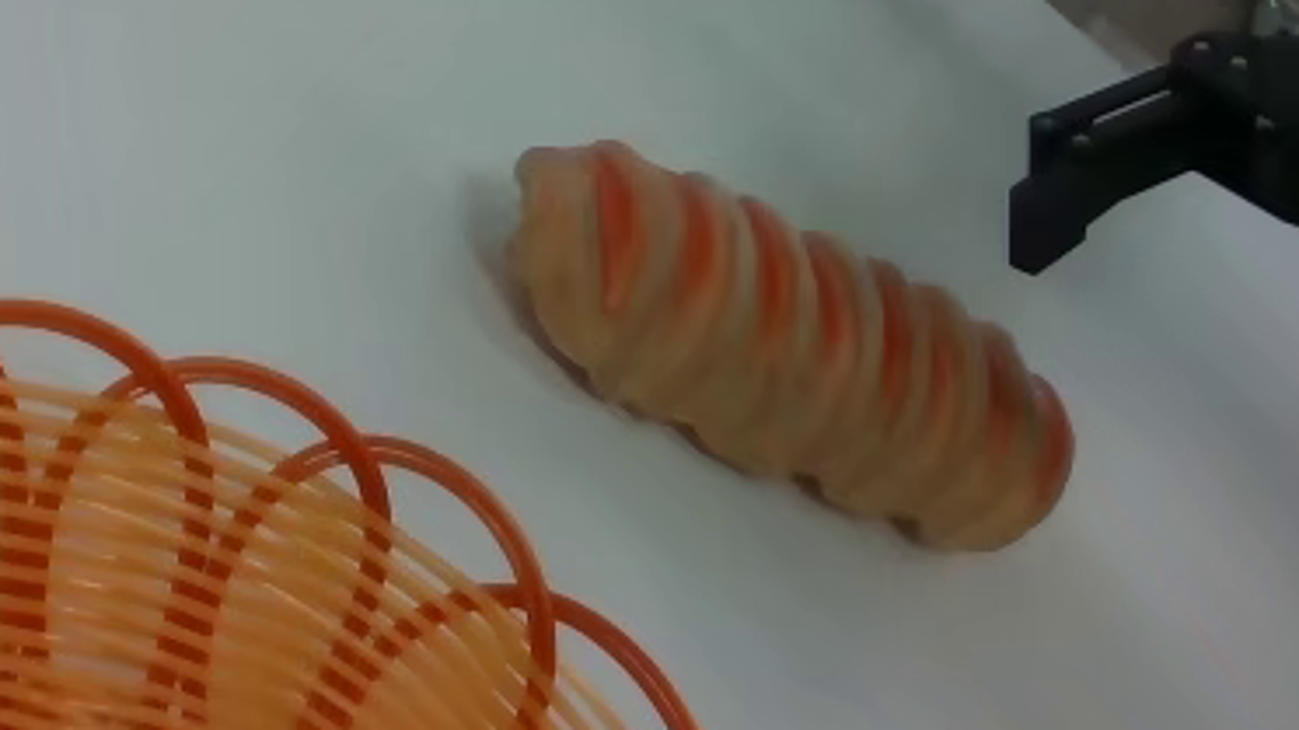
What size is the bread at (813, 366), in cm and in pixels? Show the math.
Real size ≈ 12.9 cm
Edge pixels: (519, 224), (1062, 488)
Apparent size = √((1062 - 519)² + (488 - 224)²) = 604 px
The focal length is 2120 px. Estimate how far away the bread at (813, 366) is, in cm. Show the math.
Depth = focal length · real size / apparent size = 2120 · 12.9 / 604 = 45.3 cm
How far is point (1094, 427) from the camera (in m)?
0.557
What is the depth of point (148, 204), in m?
0.396
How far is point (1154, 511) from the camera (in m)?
0.542
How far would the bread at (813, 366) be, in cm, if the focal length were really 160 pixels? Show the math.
Depth = focal length · real size / apparent size = 160 · 12.9 / 604 = 3.4 cm
